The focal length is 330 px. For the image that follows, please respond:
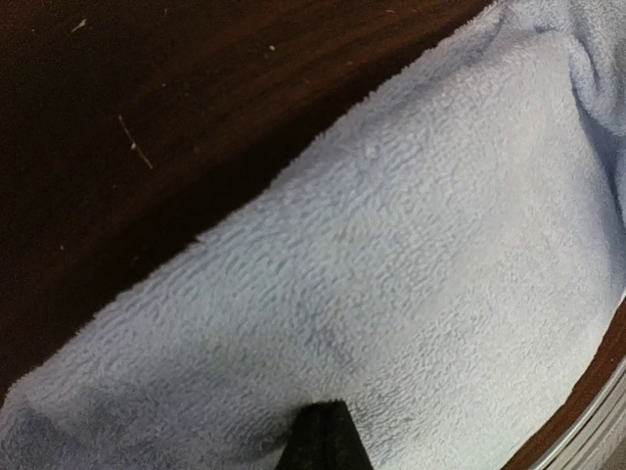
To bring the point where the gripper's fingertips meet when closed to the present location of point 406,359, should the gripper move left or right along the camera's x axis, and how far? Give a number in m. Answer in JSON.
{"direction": "right", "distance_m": 0.023}

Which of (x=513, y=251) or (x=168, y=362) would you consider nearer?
(x=168, y=362)

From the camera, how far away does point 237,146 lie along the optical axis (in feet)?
0.27

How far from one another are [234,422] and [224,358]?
0.02 metres

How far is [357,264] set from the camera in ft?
0.26

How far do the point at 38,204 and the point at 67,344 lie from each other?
0.04m

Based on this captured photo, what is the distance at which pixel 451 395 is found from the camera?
0.09 meters

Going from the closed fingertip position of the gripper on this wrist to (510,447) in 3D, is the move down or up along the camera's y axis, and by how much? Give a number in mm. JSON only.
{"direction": "down", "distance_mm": 33}

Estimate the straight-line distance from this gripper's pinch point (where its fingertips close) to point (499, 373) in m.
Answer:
0.06

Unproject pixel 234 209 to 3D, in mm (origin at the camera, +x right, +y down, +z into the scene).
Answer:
(-23, -9, 83)

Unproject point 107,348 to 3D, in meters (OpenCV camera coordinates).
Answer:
(-0.052, 0.025, 0.066)

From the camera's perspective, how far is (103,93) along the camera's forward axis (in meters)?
0.07

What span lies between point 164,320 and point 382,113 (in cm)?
7.6

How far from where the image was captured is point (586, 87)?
10.1cm

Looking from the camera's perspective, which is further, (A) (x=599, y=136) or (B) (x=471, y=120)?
(A) (x=599, y=136)

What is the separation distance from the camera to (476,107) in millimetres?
81

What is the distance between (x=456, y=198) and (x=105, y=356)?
100 mm

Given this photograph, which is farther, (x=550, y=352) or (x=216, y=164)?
(x=550, y=352)

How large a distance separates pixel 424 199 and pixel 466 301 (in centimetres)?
3.5

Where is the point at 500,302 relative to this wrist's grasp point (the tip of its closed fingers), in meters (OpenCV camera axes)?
(0.058, -0.034, 0.003)

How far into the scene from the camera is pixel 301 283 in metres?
0.08

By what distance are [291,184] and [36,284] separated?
80 millimetres

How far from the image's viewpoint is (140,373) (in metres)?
0.07

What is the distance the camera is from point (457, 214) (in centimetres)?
8.5

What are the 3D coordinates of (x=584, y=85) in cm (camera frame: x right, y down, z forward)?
(11.5, -6.9, 10.0)
